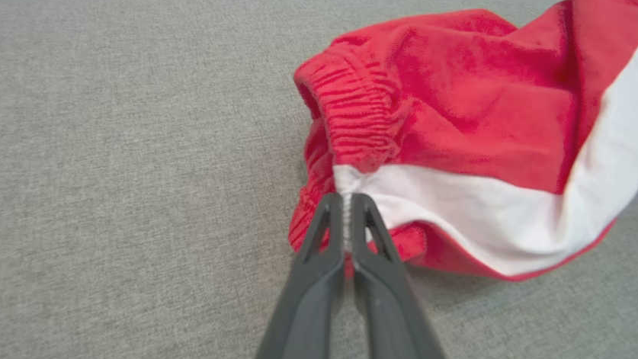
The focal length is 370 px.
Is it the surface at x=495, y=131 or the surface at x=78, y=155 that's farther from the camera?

the surface at x=78, y=155

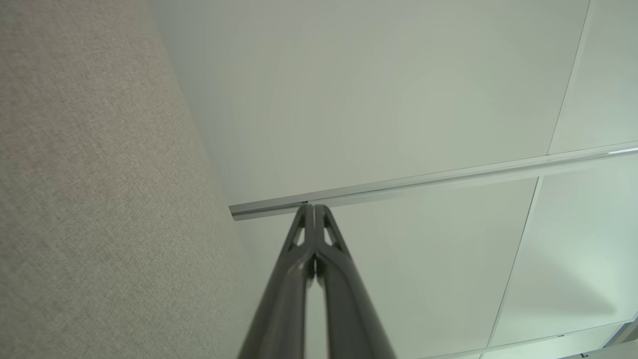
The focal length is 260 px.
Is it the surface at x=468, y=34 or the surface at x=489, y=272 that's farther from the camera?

the surface at x=489, y=272

